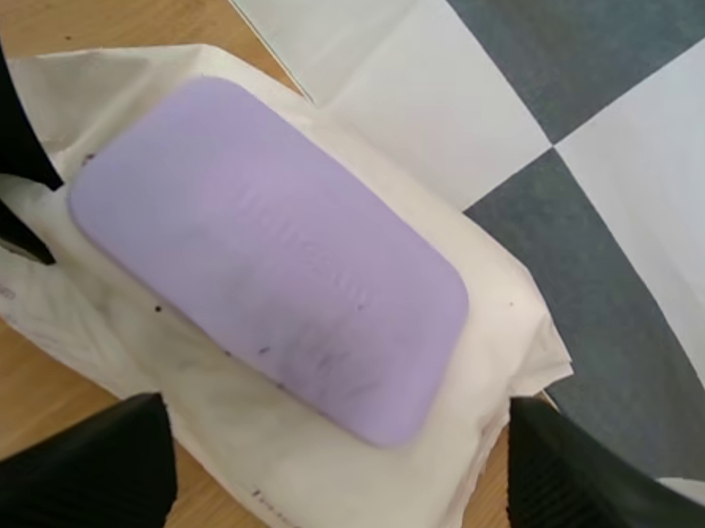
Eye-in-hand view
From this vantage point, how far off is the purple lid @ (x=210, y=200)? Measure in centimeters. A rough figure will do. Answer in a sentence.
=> Relative to the camera, the purple lid @ (x=210, y=200) sits at a depth of 16cm.
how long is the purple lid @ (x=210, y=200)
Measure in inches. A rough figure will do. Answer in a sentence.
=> Lengthwise, the purple lid @ (x=210, y=200) comes in at around 4in.
